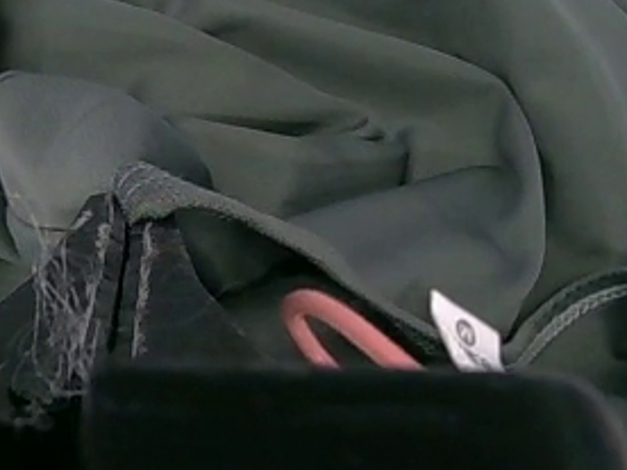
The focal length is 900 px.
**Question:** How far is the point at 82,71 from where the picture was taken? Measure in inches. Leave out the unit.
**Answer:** 10.7

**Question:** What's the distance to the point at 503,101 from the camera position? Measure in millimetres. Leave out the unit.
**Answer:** 290

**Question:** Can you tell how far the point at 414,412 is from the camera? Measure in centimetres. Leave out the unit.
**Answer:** 3.5

